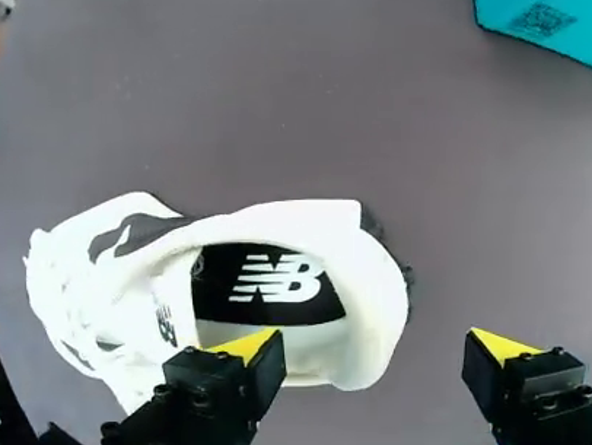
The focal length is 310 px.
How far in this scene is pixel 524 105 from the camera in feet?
0.590

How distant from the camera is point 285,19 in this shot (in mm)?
194

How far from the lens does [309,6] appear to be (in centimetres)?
19.1

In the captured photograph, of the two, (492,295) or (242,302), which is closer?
(242,302)

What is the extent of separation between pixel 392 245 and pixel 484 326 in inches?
4.13

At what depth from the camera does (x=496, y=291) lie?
0.196 m

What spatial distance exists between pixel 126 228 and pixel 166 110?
100 mm

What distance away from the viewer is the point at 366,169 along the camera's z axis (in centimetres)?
19.8

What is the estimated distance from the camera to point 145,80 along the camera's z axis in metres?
0.208

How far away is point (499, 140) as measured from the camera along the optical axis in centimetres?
18.5

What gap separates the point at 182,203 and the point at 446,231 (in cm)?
18.9

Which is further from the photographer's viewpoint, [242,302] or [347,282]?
[242,302]

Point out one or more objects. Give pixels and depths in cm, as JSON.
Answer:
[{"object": "white shoe", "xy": [180, 286], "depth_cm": 11.8}]

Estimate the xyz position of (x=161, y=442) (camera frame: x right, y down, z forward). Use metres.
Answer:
(-0.034, 0.047, 0.051)

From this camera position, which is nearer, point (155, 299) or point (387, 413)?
point (155, 299)

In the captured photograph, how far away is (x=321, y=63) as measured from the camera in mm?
194

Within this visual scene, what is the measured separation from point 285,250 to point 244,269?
0.088 ft

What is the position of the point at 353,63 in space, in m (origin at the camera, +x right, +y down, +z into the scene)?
(0.035, -0.111, 0.192)
